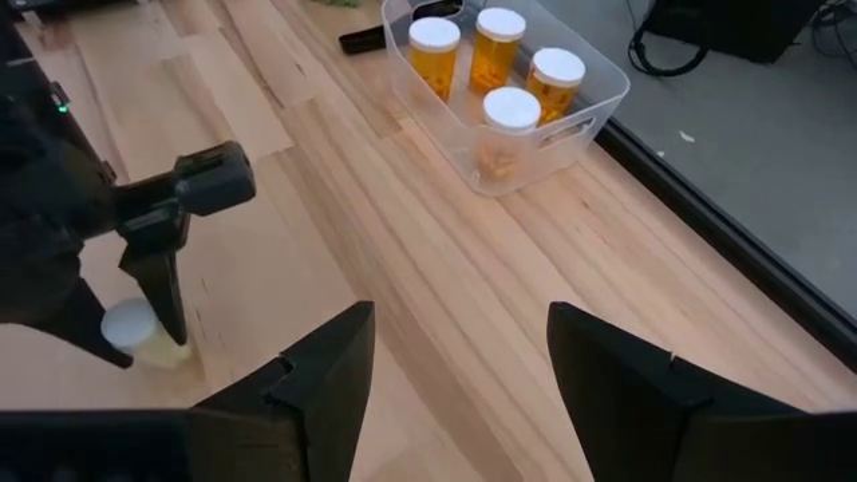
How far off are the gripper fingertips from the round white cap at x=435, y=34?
335 millimetres
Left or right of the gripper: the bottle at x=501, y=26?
right
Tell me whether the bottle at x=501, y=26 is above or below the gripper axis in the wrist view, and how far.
103 millimetres up
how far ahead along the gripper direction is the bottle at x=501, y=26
340 millimetres
